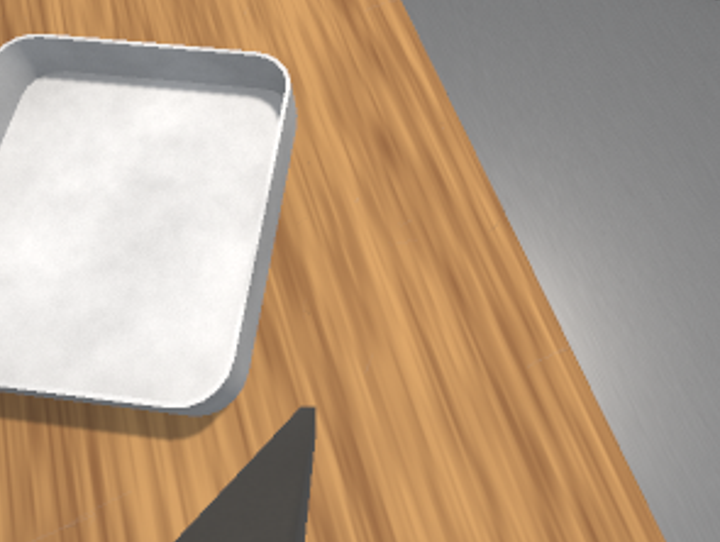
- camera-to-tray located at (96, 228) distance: 11.5 inches.
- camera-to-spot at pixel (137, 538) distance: 9.7 inches.
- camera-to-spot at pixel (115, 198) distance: 11.7 inches.
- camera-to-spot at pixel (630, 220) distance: 41.9 inches.
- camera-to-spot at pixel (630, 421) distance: 37.1 inches.
